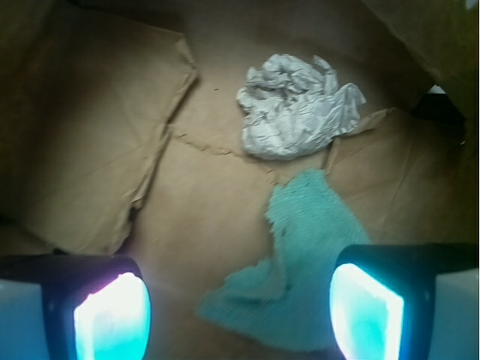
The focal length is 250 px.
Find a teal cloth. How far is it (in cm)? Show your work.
Position in the image: (303, 273)
Edge pixels: (257, 340), (345, 205)
Apparent span = sqrt((345 - 257)**2 + (340 - 205)**2) = 161 px
True span ~ 8.9 cm
Distance = focal length * true span / apparent span = 250 * 8.9 / 161 = 13.8 cm
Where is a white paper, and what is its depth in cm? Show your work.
Position in the image: (296, 112)
Edge pixels: (295, 56), (308, 154)
Apparent span = sqrt((308 - 295)**2 + (154 - 56)**2) = 99 px
True span ~ 5.4 cm
Distance = focal length * true span / apparent span = 250 * 5.4 / 99 = 13.6 cm
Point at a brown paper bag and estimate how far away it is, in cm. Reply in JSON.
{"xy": [203, 203], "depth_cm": 16.3}
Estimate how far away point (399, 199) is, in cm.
15.6
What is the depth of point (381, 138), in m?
0.15
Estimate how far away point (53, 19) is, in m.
0.15
